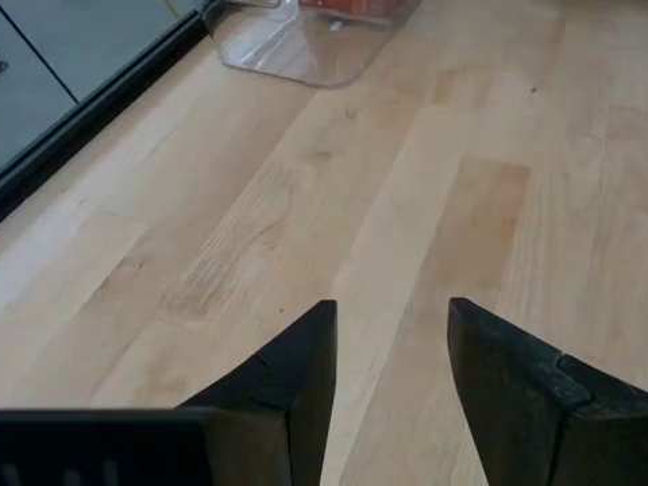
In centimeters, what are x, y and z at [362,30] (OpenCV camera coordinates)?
(3.9, -21.2, 43.5)

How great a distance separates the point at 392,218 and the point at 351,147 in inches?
3.05

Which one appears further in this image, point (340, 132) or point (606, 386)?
point (340, 132)

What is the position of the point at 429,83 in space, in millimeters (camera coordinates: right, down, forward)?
(92, -138, 372)

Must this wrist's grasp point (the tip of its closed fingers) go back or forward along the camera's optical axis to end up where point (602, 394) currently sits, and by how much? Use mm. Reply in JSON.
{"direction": "back", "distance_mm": 51}

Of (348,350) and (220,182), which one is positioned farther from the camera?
(220,182)

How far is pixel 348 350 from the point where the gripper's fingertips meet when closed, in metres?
0.13

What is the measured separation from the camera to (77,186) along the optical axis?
346 millimetres

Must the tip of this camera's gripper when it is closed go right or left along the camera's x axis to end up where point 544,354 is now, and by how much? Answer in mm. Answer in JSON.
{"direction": "right", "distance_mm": 20}

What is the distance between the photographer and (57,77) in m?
2.15

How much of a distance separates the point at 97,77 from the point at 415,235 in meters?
2.29

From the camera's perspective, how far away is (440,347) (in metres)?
0.23

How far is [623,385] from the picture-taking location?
61 millimetres

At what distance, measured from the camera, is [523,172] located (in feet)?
0.97

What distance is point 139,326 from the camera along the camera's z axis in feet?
0.86

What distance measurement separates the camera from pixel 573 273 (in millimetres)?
245

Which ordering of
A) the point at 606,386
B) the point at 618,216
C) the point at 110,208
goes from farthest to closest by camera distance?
the point at 110,208 > the point at 618,216 > the point at 606,386

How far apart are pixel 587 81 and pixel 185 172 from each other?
13.16 inches

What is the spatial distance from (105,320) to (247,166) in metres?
0.14

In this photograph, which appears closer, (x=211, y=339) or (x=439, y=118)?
(x=211, y=339)

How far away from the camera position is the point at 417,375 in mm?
222

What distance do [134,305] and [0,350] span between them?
7.7 cm

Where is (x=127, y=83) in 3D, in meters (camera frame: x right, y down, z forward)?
(-0.175, -0.143, 0.402)

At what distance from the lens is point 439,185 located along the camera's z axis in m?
0.30

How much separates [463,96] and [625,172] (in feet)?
0.45

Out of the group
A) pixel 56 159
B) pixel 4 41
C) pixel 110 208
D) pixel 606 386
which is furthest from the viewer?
pixel 4 41

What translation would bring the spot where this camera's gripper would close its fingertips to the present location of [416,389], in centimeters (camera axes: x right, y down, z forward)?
(2.9, 5.4, 10.9)
